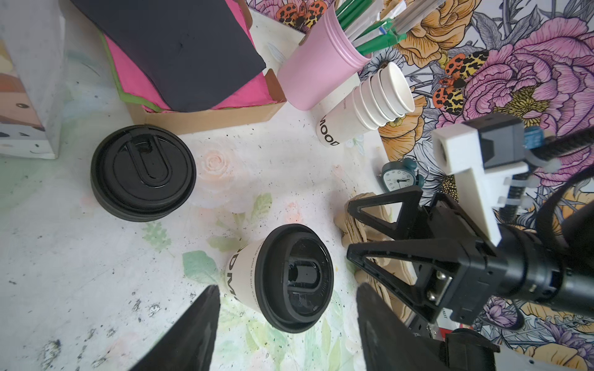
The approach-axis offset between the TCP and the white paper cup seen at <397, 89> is 299 millimeters.
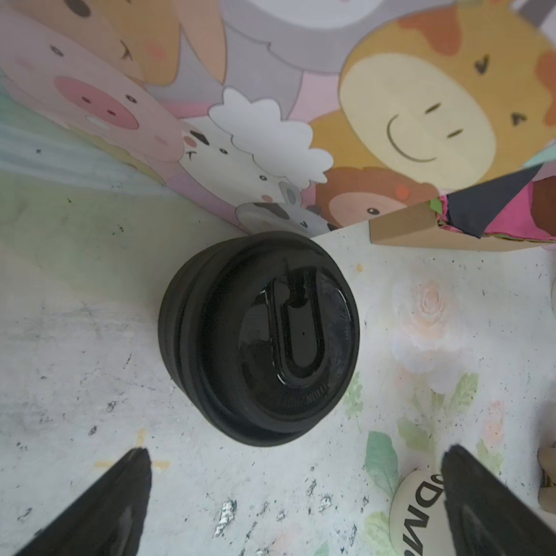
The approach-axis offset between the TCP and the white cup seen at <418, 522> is 66 millimeters.
